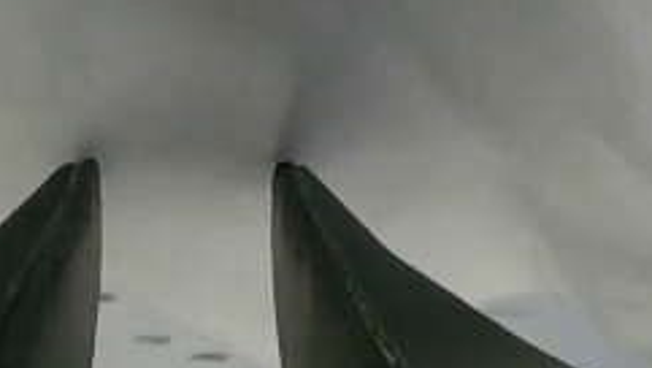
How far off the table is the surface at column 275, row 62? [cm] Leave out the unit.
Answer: 0.0
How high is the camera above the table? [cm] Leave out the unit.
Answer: 7.9
